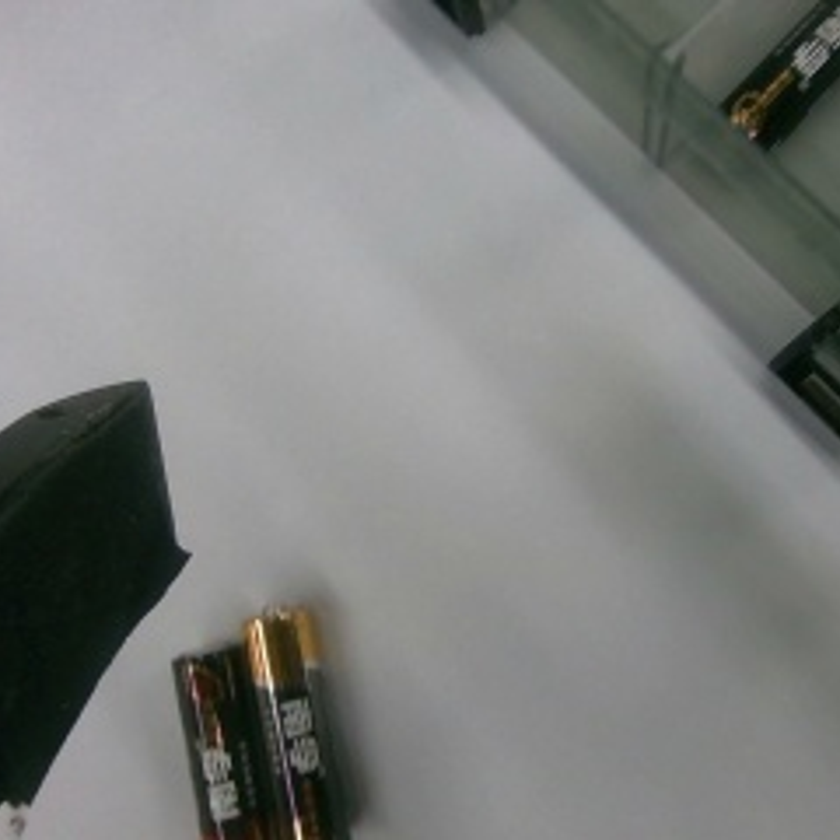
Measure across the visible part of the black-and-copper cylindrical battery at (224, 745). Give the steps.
Actual span: about 1.3 cm
Endpoints: (190, 752), (259, 740)
Span in the image = sqrt((259 - 190)^2 + (752 - 740)^2) = 70 px
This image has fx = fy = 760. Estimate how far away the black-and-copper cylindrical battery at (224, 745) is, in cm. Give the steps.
Distance from the camera = focal length * actual span / span in the image = 760 * 1.3 / 70 = 14.1 cm
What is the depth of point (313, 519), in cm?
16.3
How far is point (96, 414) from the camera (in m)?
0.076
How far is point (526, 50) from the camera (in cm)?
16.2
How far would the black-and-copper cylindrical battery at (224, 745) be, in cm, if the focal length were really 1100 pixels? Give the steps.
Distance from the camera = focal length * actual span / span in the image = 1100 * 1.3 / 70 = 20.4 cm
